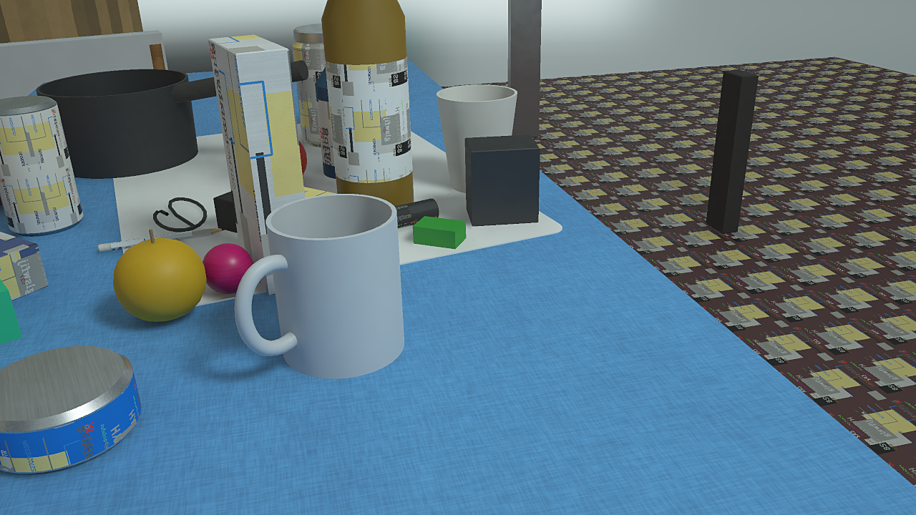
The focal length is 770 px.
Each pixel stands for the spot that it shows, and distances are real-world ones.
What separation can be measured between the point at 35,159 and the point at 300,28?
14.71 inches

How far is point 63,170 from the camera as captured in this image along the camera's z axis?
731 millimetres

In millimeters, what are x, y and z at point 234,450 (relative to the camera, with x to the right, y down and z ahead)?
(-125, 108, 431)

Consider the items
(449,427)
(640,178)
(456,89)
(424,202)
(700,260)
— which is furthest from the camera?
(640,178)

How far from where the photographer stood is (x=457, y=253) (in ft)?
2.214

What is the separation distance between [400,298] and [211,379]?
13.3 cm

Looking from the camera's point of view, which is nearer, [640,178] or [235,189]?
[235,189]

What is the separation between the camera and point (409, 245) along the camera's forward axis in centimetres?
69.0

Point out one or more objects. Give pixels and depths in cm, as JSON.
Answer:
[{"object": "pot", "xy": [132, 119], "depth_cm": 87.4}]

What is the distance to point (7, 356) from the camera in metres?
0.532

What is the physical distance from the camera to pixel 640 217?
300.6cm

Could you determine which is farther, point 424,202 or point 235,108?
point 424,202

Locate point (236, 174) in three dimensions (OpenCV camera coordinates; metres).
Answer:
(-0.177, -0.066, 0.615)

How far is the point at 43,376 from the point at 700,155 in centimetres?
362.6

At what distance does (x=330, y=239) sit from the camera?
457 millimetres

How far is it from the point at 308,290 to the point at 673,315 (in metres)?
0.266

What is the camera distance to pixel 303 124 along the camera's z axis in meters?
0.988

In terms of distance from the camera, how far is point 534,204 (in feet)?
2.379
